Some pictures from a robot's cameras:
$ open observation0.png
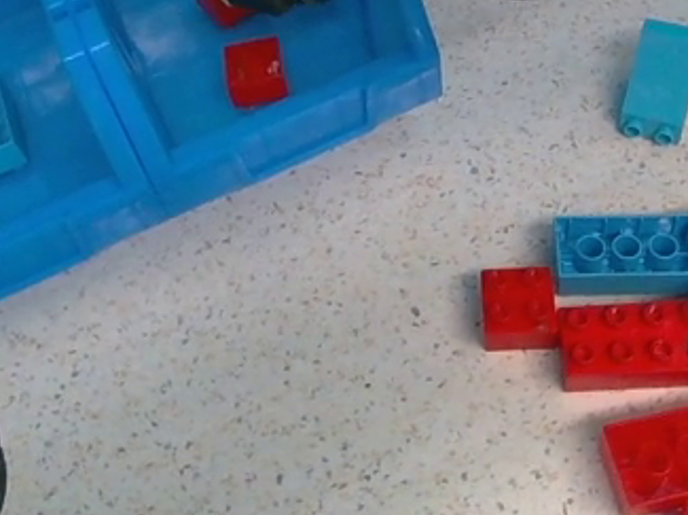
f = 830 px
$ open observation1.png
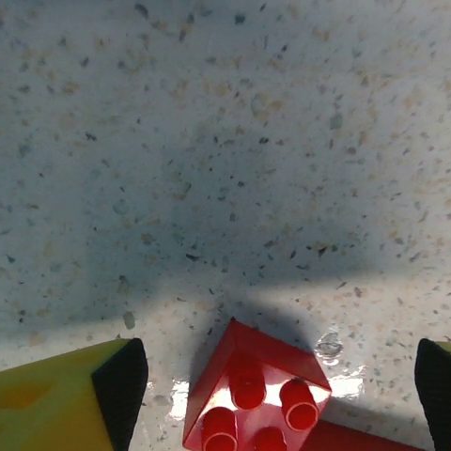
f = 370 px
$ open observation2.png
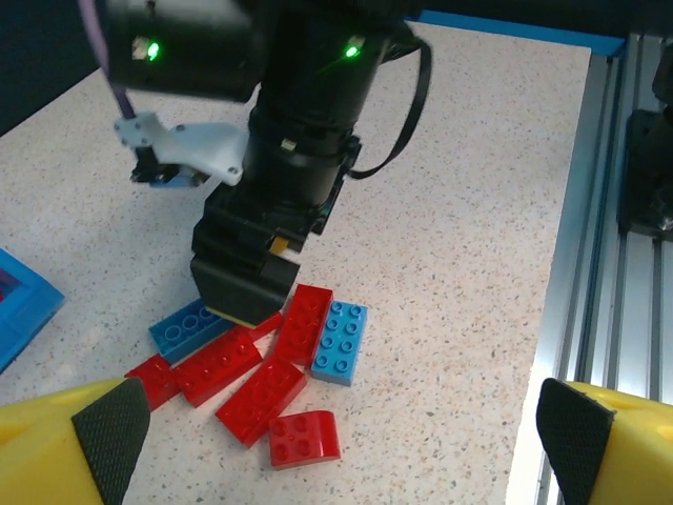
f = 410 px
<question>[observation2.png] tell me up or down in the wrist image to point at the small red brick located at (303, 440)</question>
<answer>Down.</answer>
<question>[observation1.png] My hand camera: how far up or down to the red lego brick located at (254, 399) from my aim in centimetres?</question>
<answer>1.2 cm down.</answer>
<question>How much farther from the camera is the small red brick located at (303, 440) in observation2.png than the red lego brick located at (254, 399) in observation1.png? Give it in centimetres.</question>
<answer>18.8 cm.</answer>
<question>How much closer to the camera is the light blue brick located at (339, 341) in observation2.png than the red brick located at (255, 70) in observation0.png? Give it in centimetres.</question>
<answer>13.0 cm.</answer>
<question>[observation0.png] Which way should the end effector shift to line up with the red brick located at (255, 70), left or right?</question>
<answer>Left.</answer>
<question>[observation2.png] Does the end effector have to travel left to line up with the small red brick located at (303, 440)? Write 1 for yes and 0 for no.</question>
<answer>1</answer>
